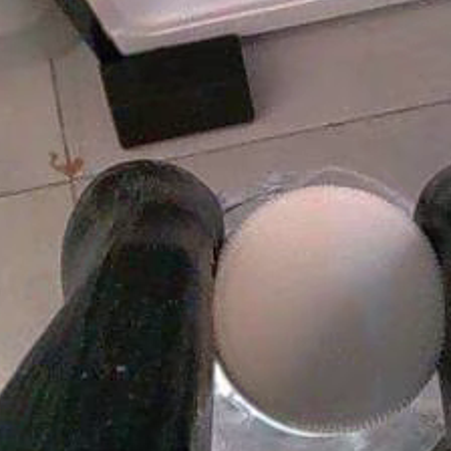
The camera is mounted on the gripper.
How far should the black block at (180, 87) move left/right, up/down and forward/back, in the camera's frame, to reach where the white cap at (329, 307) is? Right: 7.1 cm, then down: 7.8 cm, then back: 53.9 cm
With the gripper camera view in mind, would the black block at (180, 87) be narrower than 12 cm? (Y/N) Y
